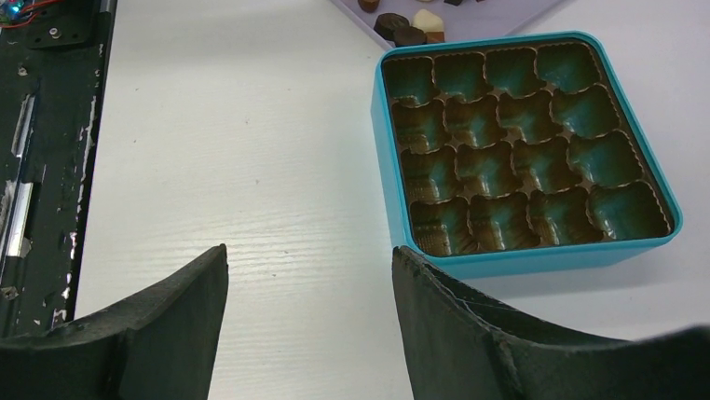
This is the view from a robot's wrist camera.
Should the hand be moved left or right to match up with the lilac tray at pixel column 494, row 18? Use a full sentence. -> Relative to my fingers, the lilac tray at pixel column 494, row 18 is on my right.
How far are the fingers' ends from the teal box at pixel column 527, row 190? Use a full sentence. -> Distance from the claw tips to the teal box at pixel column 527, row 190 is estimated at 20.8 centimeters.
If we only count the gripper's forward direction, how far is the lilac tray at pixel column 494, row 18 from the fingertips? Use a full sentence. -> Moving straight along its axis, the tool tip reaches the level of the lilac tray at pixel column 494, row 18 after 32.9 centimeters.
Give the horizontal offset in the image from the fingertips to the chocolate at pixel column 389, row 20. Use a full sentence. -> The side offset from the fingertips to the chocolate at pixel column 389, row 20 works out to 7.8 centimeters to the right.
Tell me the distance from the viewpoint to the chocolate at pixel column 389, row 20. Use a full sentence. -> Measured from the camera, the chocolate at pixel column 389, row 20 is 39.8 centimeters away.
